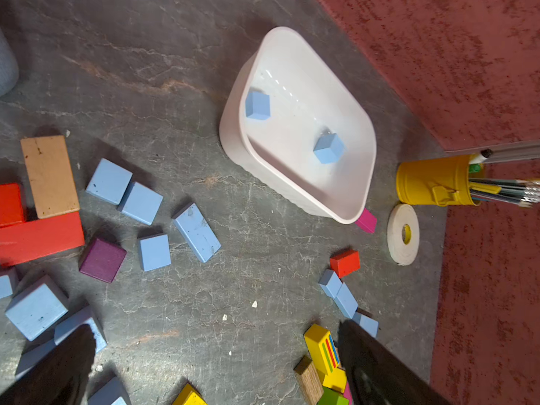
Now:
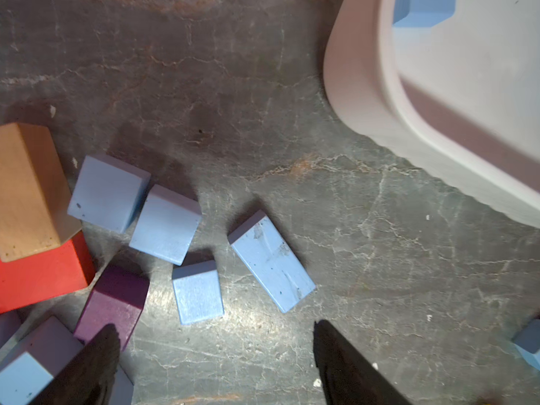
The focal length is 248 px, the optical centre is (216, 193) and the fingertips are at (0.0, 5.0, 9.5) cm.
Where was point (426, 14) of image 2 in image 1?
[260, 115]
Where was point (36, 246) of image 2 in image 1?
[65, 208]
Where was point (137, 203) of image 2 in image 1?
[126, 189]
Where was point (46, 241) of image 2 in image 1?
[71, 205]
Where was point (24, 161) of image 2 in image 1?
[65, 157]
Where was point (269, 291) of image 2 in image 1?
[196, 249]
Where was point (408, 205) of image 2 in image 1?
[263, 204]
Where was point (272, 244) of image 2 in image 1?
[198, 219]
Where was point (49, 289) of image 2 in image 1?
[56, 245]
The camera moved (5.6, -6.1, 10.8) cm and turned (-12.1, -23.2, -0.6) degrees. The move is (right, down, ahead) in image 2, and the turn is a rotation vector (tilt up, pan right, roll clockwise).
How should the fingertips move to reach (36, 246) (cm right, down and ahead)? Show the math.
Match in image 1: (65, 208)
Lens distortion: small
Without the rotation = (65, 208) rotated by (12.1, 23.2, 0.6) degrees = (180, 155)
Disparity in x = 180 - 36 = 144 px
Pixels from centre = 180 - 216 = -36 px
Depth = (focal length · move right - pixels from centre · move ahead) / disparity = (248 · 5.6 - (-36) · 10.8) / 144 = (1388.8 - (-388.8)) / 144 = 1777.6 / 144 = 12.3 cm
Right of the camera = (x - centre x) · depth / focal length = (36 - 216) · 12.3 / 248 = -8.9 cm
Down from the camera = (y - centre y) · depth / focal length = (246 - 193) · 12.3 / 248 = 2.6 cm
Offset = (right, down, depth) - fingertips = (-8.9, 2.6, 12.3) - (0.0, 5.0, 9.5) = (-8.9, -2.4, 2.8) cm
Between the fingers? no
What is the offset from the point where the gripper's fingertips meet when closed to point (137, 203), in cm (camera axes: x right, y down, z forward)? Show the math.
Match in image 1: (126, 189)
Lens distortion: small
Without the rotation = (126, 189) rotated by (12.1, 23.2, 0.6) degrees = (230, 136)
Disparity in x = 230 - 137 = 93 px
Pixels from centre = 230 - 216 = 14 px
Depth = (focal length · move right - pixels from centre · move ahead) / disparity = (248 · 5.6 - 14 · 10.8) / 93 = (1388.8 - 151.2) / 93 = 1237.6 / 93 = 13.3 cm
Right of the camera = (x - centre x) · depth / focal length = (137 - 216) · 13.3 / 248 = -4.2 cm
Down from the camera = (y - centre y) · depth / focal length = (203 - 193) · 13.3 / 248 = 0.5 cm
Offset = (right, down, depth) - fingertips = (-4.2, 0.5, 13.3) - (0.0, 5.0, 9.5) = (-4.2, -4.5, 3.8) cm
Between the fingers? no
